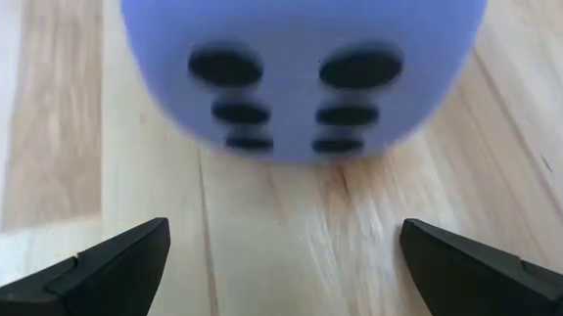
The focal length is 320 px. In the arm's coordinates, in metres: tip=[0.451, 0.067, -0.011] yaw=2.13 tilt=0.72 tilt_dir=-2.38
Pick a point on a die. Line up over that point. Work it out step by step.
Die: at (302, 67)
Where the gripper would land: (288, 231)
Offset right in the picture ≈ 0.008 m
Offset up in the picture ≈ 0.024 m
Picture right, in the arm's axes = (cos(yaw), sin(yaw)) = (cos(2.13), sin(2.13)) = (-0.531, 0.848)
Picture up, in the arm's axes = (-sin(yaw), cos(yaw)) = (-0.848, -0.531)
Move = offset right * picture right + offset up * picture up = 0.008 * (-0.531, 0.848) + 0.024 * (-0.848, -0.531) = (-0.025, -0.006) m
Goal = tip + move = (0.451, 0.067) + (-0.025, -0.006) = (0.426, 0.061) m
Length of the move = sqrt((-0.025)^2 + (-0.006)^2) = 0.026 m
Lined up to begin with (within 0.02 m)? 0.026 >= 0.02, so no
